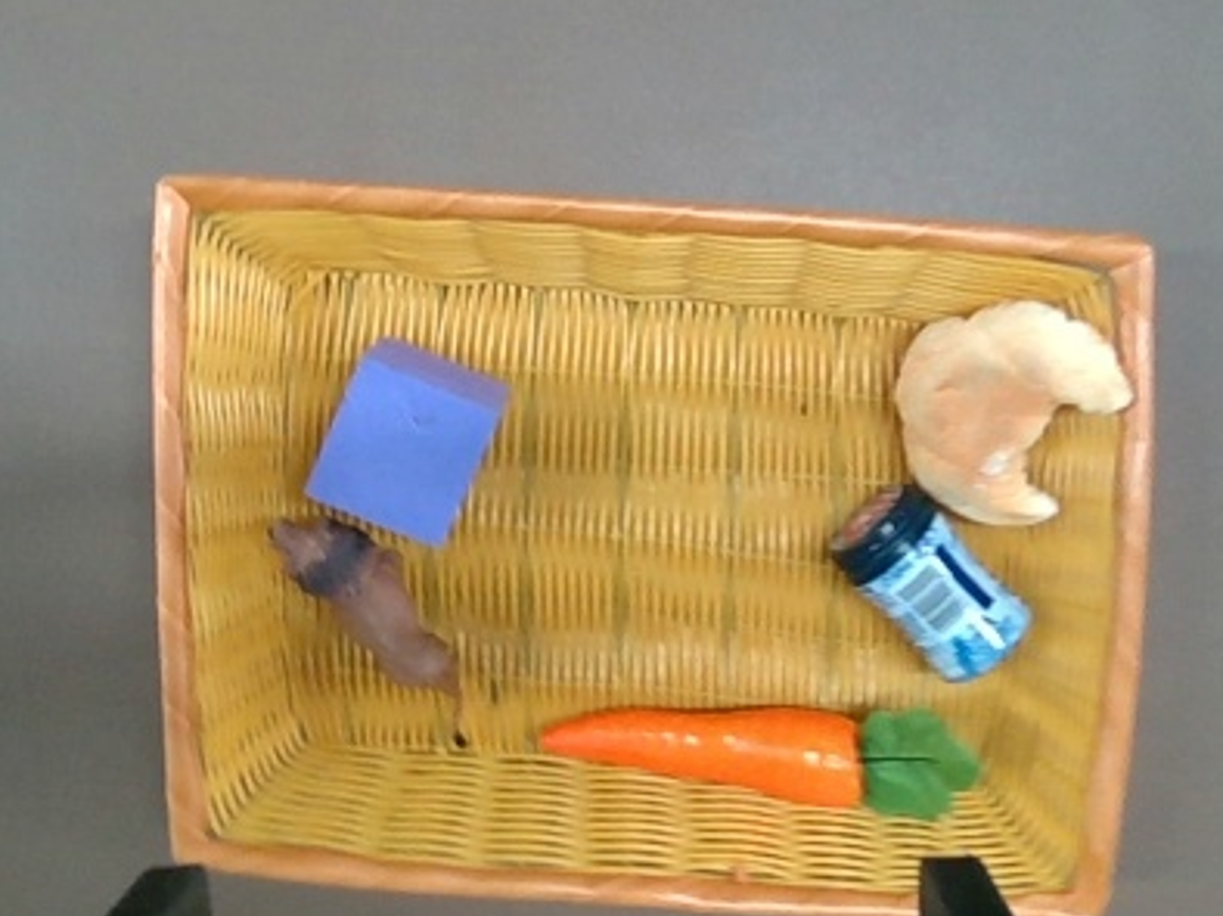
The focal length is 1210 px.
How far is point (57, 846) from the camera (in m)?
0.562
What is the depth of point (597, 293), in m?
0.528
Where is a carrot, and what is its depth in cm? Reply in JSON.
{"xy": [706, 749], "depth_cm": 53.3}
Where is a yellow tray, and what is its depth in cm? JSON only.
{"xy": [644, 218], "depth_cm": 46.5}
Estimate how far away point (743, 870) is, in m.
0.510
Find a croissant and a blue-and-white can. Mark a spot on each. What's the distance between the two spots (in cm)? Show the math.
Croissant: at (1007, 405), depth ≈ 48.2 cm
Blue-and-white can: at (929, 579), depth ≈ 50.1 cm
Offset across the image ≈ 7.7 cm
Depth offset = 50.1 − 48.2 = 1.9 cm
Distance = √(offset across the image² + depth offset²) = √(7.7² + 1.9²) = 7.9 cm
